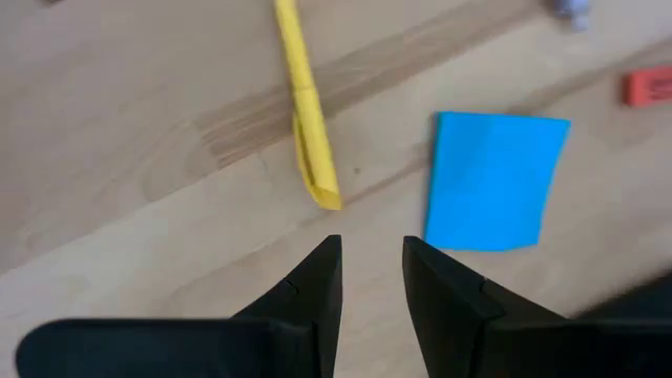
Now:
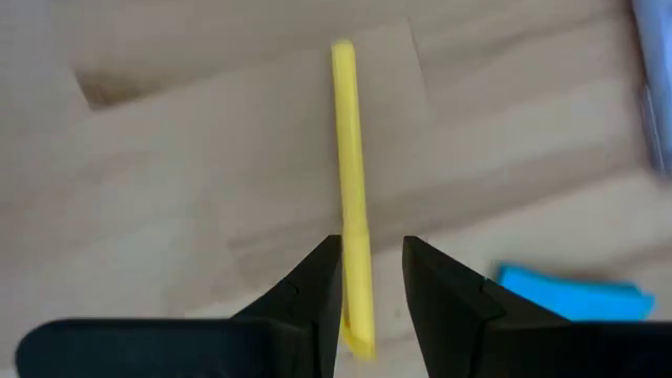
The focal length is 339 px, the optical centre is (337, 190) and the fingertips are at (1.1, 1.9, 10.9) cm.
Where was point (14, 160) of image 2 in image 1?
out of view
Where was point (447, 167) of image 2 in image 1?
[377, 28]
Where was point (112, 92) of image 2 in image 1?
out of view
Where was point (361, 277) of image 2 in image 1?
[317, 134]
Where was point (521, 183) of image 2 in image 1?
[442, 36]
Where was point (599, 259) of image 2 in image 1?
[519, 98]
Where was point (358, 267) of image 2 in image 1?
[313, 125]
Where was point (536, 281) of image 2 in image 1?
[471, 122]
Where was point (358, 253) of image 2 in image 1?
[309, 108]
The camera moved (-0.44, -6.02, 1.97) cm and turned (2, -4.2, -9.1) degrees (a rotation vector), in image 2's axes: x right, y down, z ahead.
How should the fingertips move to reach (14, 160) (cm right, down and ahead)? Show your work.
In image 1: out of view, so can't triangulate
Depth by eye: about 13.4 cm
Right of the camera: about -13.0 cm
Down from the camera: about -1.2 cm
From the fingertips = (right, down, depth) - fingertips = (-13.0, -1.2, 13.4) - (1.1, 1.9, 10.9) = (-14.1, -3.1, 2.5) cm
Between the fingers? no
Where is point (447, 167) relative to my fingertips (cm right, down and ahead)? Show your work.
In image 1: (377, 28)
Lens distortion: small
With the camera's turn undone = (377, 28) rotated by (-2, 4.2, 9.1) degrees = (426, 50)
Parallax in y = 50 - 167 = -117 px
Pixels from centre = 50 - 190 = -140 px
Depth = (focal length * move down - pixels from centre * move ahead) / parallax = (339 * (-6.02) - (-140) * 1.97) / (-117) = (-2040.78 - (-275.8)) / (-117) = -1764.98 / (-117) = 15.1 cm
Right of the camera = (x - centre x) * depth / focal length = (447 - 337) * 15.1 / 339 = 4.9 cm
Down from the camera = (y - centre y) * depth / focal length = (167 - 190) * 15.1 / 339 = -1.0 cm
From the fingertips = (right, down, depth) - fingertips = (4.9, -1.0, 15.1) - (1.1, 1.9, 10.9) = (3.8, -2.9, 4.2) cm
Between the fingers? no
